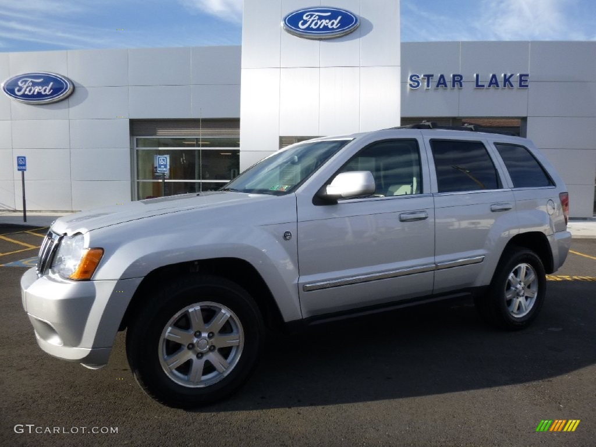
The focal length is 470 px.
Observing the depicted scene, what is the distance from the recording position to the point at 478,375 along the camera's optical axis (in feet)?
11.6

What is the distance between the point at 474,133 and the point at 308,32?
33.4ft

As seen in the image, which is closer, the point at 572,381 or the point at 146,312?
the point at 146,312

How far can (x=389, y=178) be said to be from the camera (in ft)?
12.6

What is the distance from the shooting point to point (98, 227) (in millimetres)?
2834

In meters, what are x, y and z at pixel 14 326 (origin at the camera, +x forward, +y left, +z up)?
(4.68, 2.79, -1.01)

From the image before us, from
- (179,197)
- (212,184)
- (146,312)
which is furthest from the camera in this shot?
(212,184)

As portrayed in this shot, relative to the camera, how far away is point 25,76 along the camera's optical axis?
64.2 feet

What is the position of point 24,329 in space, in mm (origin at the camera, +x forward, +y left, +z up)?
(4594, 2643, -1022)

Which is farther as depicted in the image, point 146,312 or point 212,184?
point 212,184

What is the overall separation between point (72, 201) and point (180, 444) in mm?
19474

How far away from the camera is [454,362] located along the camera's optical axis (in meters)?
3.78

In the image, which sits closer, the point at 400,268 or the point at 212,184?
the point at 400,268

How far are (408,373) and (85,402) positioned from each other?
2267 millimetres

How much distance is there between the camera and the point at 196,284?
2.89 metres

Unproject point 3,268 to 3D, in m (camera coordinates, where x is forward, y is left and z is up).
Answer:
(7.76, 4.81, -0.73)

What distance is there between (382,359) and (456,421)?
100cm

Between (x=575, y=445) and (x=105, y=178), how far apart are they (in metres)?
19.7

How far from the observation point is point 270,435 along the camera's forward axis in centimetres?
273

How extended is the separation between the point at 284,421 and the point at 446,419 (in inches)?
38.7

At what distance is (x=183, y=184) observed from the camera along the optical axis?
20.4 meters

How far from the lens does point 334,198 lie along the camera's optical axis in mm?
3320

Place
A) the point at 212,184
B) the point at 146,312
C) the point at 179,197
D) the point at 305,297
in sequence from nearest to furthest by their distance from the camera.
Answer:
the point at 146,312
the point at 305,297
the point at 179,197
the point at 212,184
